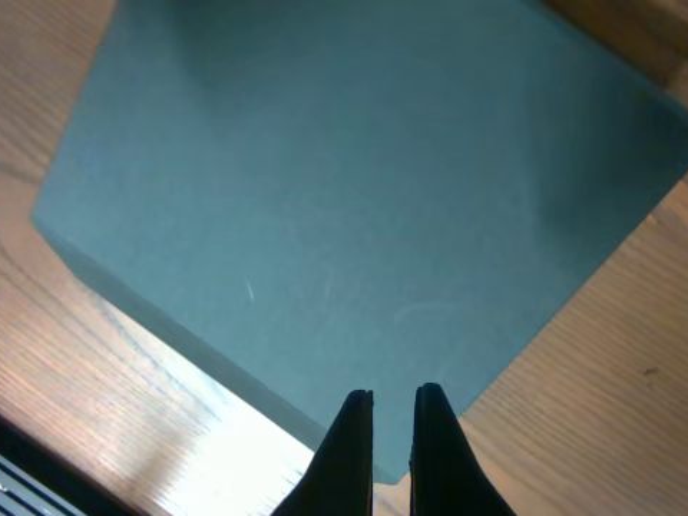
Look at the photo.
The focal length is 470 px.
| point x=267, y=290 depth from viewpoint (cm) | 19.4 |
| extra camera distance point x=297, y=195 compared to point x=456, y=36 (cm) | 2.9 |
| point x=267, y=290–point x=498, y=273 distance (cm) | 9.2 |
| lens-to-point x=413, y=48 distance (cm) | 15.6 |
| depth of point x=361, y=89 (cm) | 16.4 |
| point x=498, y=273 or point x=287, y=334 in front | point x=498, y=273 |
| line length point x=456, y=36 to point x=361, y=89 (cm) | 3.6 |
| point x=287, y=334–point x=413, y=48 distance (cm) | 12.1 |
